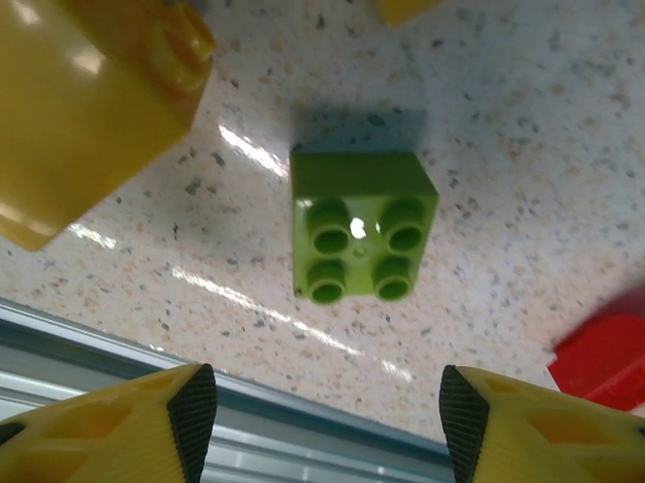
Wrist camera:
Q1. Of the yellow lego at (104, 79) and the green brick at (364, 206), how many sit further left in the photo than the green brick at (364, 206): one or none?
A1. one

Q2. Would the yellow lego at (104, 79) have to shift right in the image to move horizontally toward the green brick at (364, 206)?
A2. yes

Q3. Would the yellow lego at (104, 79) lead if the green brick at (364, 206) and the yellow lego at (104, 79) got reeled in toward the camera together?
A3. yes

